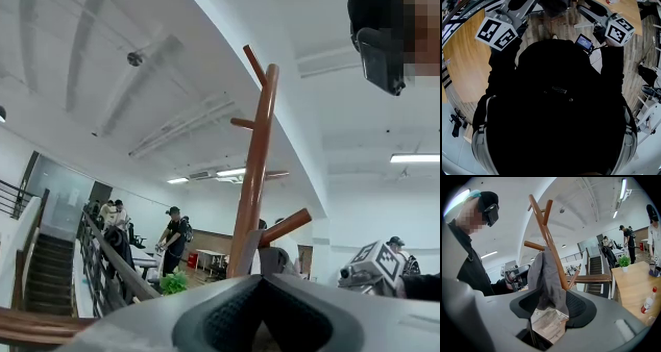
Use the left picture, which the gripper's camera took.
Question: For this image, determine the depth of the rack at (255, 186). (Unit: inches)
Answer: Approximately 8.3 in.

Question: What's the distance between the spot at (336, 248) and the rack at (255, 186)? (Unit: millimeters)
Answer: Looks like 3856 mm.

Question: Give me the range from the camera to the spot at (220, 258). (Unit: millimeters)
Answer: Its depth is about 4534 mm.

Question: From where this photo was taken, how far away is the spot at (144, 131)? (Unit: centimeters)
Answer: 411.6 cm or so.

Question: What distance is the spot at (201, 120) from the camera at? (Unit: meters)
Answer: The spot at (201, 120) sits about 3.003 m away.

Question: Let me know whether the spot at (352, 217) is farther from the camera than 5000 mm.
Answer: no

